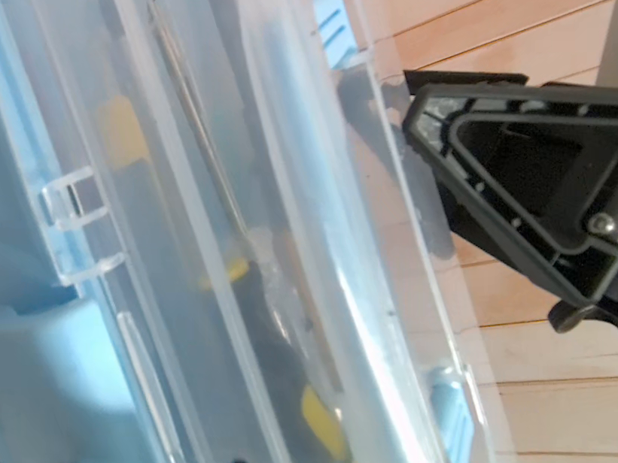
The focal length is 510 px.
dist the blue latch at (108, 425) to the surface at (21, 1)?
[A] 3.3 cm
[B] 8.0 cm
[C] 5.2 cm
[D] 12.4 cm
B

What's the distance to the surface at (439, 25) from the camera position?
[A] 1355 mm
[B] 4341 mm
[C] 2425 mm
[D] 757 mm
D

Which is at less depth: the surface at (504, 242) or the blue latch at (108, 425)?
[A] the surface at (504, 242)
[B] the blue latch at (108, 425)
B

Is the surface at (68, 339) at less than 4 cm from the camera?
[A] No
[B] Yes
A

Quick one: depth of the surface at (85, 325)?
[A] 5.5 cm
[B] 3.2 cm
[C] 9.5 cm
C

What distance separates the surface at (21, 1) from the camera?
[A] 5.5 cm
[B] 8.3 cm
B

